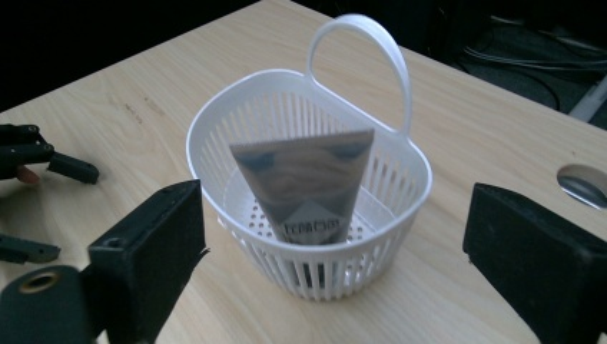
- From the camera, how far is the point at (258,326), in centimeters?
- 22.2 cm.
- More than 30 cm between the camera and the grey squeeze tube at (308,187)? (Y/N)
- N.
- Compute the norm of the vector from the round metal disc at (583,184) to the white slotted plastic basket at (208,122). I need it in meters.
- 0.344 m.
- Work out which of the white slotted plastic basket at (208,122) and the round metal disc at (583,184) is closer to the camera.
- The white slotted plastic basket.
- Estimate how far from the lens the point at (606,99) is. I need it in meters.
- 1.237 m.
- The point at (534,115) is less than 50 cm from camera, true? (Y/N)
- Y.
